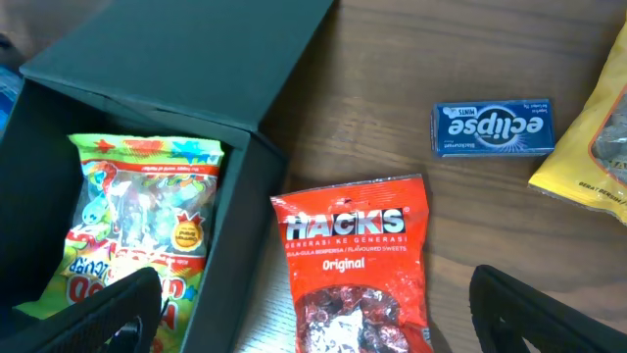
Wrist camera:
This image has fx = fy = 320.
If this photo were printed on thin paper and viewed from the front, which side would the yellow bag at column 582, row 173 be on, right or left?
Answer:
right
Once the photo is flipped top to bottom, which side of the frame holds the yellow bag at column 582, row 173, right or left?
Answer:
right
